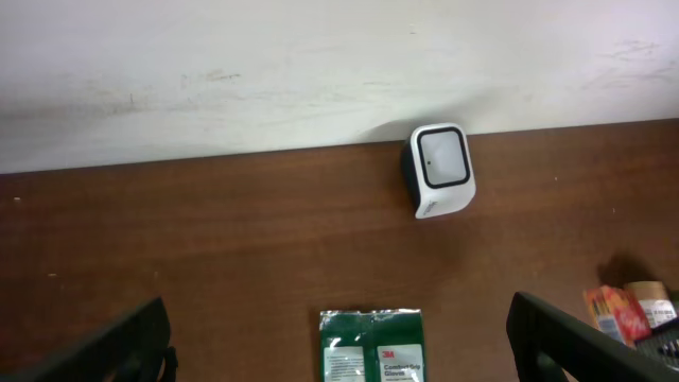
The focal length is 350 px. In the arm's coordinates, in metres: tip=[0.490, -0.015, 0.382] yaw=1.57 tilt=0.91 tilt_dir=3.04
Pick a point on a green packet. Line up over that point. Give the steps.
Green packet: at (371, 341)
Spot straight below the gripper: (303, 347)
Error right in the image ≈ 0.089 m
Error up in the image ≈ 0.008 m
Image right, in the arm's axes = (cos(yaw), sin(yaw)) = (cos(1.57), sin(1.57)) = (0.001, 1.000)
Image up, in the arm's axes = (-sin(yaw), cos(yaw)) = (-1.000, 0.001)
Move = error right × image right + error up × image up = 0.089 × (0.001, 1.000) + 0.008 × (-1.000, 0.001) = (-0.008, 0.089) m
New position = tip + move = (0.490, -0.015) + (-0.008, 0.089) = (0.482, 0.074) m
Length of the move = √((-0.008)² + 0.089²) = 0.089 m
Lined up before moving (within 0.02 m)? 0.089 ≥ 0.02, so no
